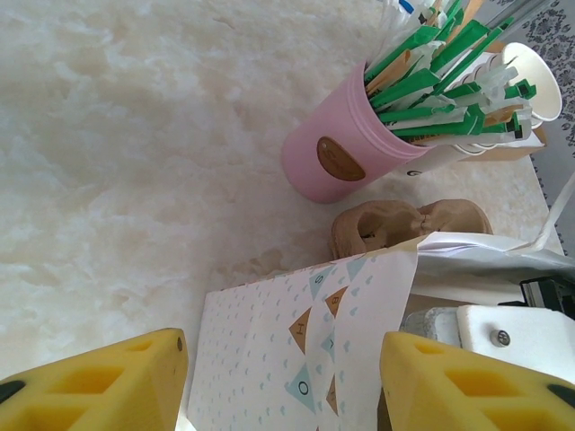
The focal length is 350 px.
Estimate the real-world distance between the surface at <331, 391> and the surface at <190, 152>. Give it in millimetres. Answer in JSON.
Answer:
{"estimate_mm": 309}
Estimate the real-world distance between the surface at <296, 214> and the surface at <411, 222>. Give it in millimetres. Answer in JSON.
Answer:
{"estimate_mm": 128}
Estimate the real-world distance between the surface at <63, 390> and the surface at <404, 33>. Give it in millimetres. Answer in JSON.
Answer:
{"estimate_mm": 268}
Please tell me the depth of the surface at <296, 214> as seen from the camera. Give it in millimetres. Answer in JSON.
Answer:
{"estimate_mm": 414}
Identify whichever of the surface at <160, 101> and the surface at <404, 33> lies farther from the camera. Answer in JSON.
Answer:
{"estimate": "surface at <160, 101>"}
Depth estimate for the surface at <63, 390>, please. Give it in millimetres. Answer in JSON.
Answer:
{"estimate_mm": 65}
